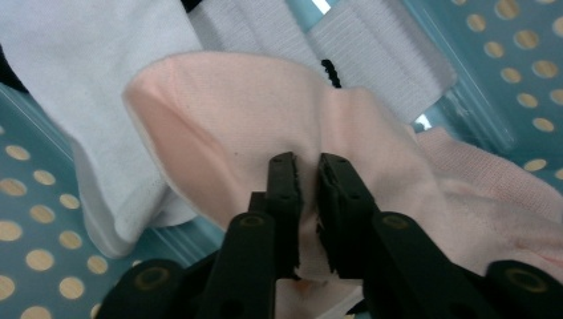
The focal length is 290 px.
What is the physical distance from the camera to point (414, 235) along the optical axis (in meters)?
0.065

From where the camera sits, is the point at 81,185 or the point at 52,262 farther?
the point at 81,185

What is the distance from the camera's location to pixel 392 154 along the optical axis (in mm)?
106

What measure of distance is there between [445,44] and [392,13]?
0.033 m

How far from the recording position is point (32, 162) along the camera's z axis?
0.131 metres

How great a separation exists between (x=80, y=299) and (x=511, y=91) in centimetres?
20.9

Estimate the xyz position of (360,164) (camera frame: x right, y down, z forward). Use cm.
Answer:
(3.0, 0.1, 10.8)

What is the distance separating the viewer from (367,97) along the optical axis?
11.3 centimetres

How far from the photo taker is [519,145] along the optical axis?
0.506 ft

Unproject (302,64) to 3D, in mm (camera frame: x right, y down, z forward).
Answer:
(8, -37, 111)

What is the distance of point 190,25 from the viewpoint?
0.390 feet

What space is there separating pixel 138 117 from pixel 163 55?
41 mm

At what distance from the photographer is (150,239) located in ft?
0.504

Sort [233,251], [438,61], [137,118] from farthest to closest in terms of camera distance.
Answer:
[438,61] → [137,118] → [233,251]

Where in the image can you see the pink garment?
(266, 112)

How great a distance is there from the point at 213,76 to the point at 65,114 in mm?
82

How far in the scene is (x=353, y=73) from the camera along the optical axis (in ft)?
0.480

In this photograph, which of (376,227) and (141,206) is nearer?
(376,227)
